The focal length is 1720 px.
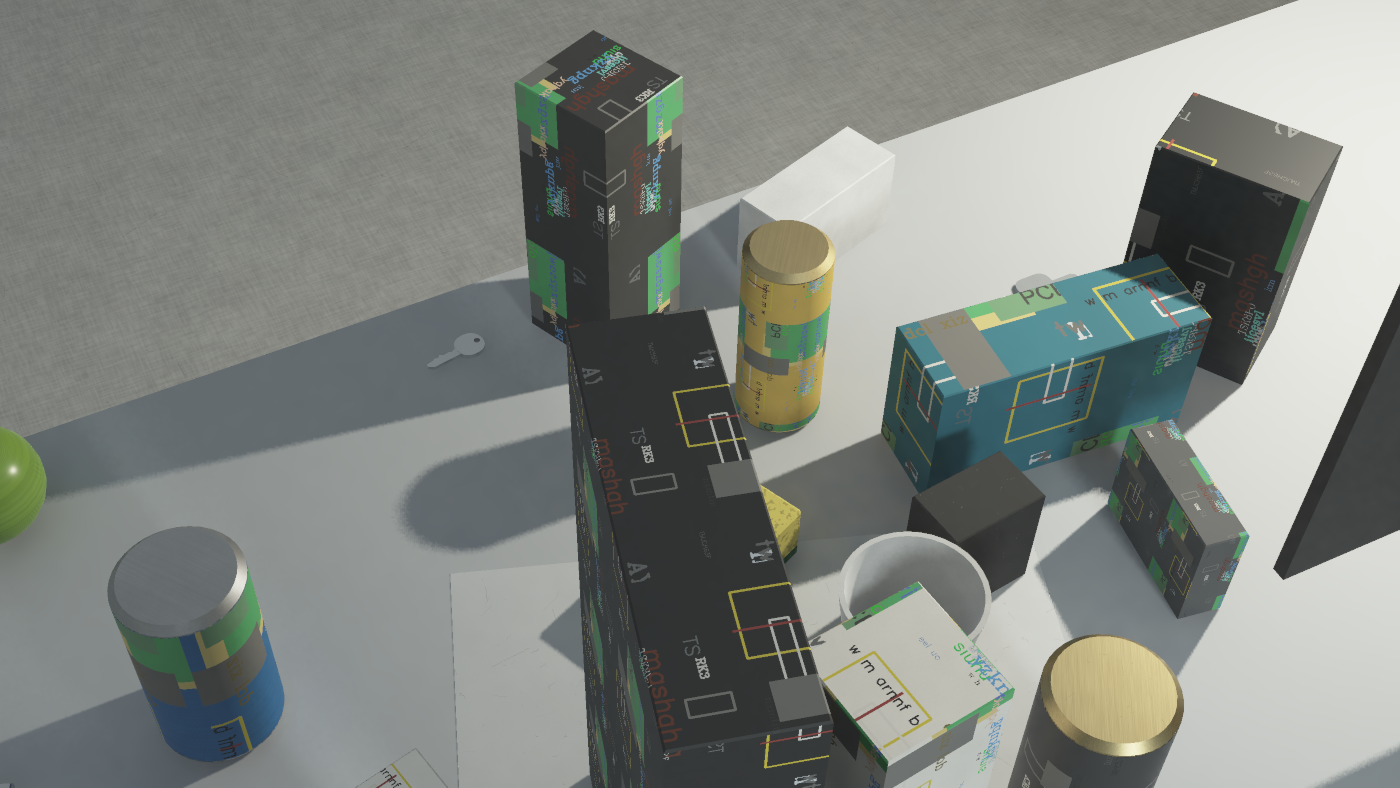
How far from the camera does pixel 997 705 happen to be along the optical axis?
0.708m

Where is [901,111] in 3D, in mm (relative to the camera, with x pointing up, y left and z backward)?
(380, -271, -2312)

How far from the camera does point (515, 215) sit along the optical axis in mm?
2156

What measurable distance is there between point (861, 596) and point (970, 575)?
0.198 feet

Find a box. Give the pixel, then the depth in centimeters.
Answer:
(600, 184), 97.6 centimeters

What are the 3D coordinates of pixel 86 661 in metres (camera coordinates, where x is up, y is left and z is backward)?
(-0.146, 0.334, -0.937)

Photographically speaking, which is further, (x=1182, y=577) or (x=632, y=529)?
(x=1182, y=577)

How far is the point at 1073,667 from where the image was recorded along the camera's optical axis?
801mm

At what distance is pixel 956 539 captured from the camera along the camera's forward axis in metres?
0.913

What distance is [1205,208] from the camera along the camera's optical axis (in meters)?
1.020

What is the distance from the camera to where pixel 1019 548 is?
0.960 meters

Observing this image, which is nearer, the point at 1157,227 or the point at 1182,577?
the point at 1182,577

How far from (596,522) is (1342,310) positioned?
0.689m

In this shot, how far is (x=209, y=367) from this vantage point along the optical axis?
1.971m

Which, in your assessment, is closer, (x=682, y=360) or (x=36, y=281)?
(x=682, y=360)

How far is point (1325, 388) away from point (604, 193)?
1.570ft

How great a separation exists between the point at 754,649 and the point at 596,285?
1.689 ft

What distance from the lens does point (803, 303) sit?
0.973m
